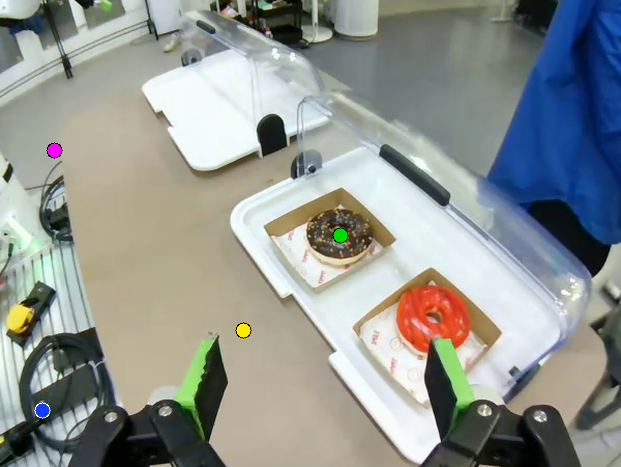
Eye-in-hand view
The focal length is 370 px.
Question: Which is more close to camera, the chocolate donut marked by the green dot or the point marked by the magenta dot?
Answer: the chocolate donut marked by the green dot

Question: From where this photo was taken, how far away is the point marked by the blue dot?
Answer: approximately 49.4 cm

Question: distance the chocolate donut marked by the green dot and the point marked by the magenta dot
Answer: approximately 247.0 cm

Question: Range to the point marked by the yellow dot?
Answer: approximately 46.8 cm

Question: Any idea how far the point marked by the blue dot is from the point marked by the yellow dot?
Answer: approximately 44.0 cm

